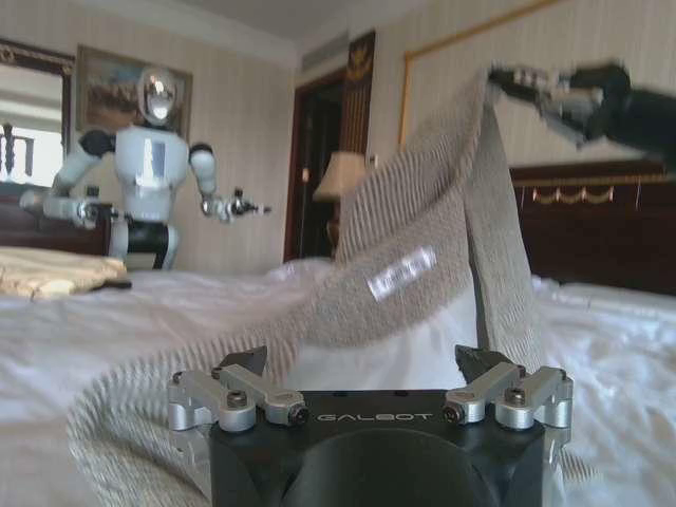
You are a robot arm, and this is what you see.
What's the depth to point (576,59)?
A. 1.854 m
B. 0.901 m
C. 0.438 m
A
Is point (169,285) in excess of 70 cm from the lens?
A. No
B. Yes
B
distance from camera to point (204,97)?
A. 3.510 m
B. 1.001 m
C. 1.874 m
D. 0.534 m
A
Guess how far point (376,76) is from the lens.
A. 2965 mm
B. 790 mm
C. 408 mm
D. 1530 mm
A
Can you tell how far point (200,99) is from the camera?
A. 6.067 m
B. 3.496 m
B
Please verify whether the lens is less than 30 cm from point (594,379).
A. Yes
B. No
B
